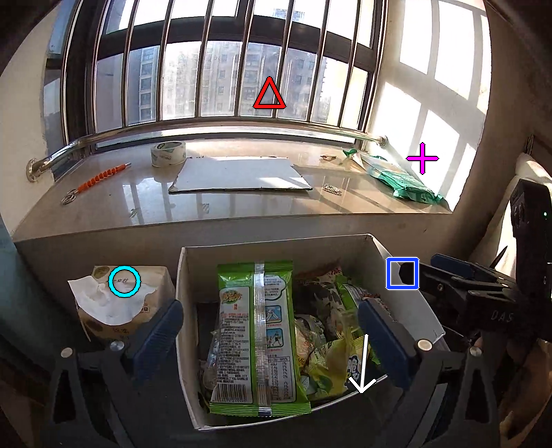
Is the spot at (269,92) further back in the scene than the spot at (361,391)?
Yes.
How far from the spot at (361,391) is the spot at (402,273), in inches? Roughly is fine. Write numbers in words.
Four inches.
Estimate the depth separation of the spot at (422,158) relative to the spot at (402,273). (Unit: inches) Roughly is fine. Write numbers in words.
Seventeen inches.
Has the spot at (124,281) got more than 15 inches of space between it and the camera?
No.
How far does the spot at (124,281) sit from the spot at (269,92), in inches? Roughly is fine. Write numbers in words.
Twenty-six inches.
